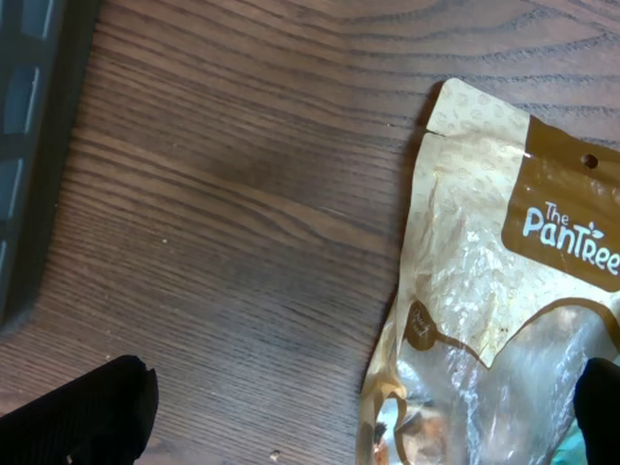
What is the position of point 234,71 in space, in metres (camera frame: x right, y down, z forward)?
(-0.036, -0.077, 0.206)

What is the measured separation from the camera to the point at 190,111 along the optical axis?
0.700 feet

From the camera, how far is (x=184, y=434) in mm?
257

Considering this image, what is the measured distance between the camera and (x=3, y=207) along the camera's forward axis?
0.178 meters

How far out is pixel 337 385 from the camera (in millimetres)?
235

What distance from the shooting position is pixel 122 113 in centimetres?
21.9

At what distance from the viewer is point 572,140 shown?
18.3 cm

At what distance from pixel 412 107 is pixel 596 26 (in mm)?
90

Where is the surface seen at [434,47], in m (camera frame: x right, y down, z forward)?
(0.058, -0.086, 0.190)

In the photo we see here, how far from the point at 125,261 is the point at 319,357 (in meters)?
0.117

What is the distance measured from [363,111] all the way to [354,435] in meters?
0.181

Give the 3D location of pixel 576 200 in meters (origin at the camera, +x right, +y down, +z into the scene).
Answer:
(0.118, -0.014, 0.174)

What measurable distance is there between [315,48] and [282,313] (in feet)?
0.444

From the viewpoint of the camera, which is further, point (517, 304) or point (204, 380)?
point (204, 380)

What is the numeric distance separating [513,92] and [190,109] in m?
0.156

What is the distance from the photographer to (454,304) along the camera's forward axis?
17.3 centimetres

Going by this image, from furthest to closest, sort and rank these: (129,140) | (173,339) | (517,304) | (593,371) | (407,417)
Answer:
(173,339)
(129,140)
(407,417)
(517,304)
(593,371)

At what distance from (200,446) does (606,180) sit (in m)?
0.263

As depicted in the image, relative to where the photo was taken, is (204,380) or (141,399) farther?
(204,380)

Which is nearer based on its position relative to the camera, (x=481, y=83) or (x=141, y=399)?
(x=141, y=399)

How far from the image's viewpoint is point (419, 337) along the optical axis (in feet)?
0.604

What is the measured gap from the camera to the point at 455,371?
177 mm

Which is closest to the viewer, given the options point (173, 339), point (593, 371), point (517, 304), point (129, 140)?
point (593, 371)
